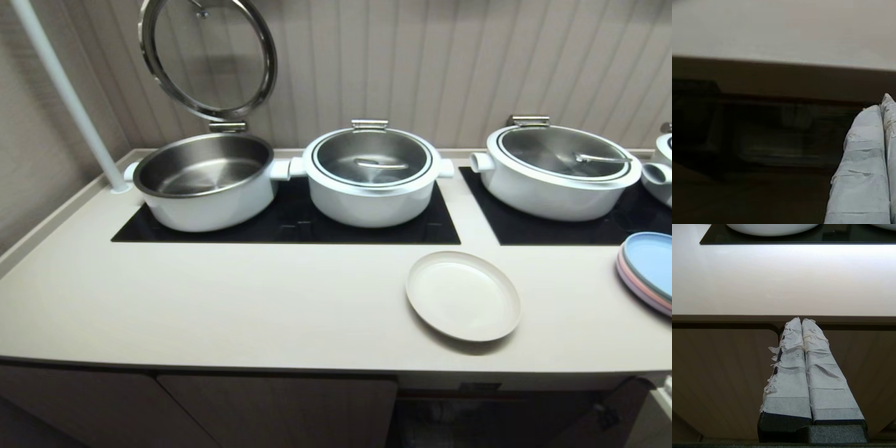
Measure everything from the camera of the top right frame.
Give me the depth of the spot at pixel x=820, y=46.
Around 23.6 centimeters.

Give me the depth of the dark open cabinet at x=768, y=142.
Around 84.6 centimeters.

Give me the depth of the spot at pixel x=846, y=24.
Around 23.9 centimeters.

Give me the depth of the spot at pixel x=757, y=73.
Around 25.5 centimeters.

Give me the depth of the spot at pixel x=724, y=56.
Around 23.9 centimeters.

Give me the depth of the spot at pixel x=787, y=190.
Around 103.3 centimeters.

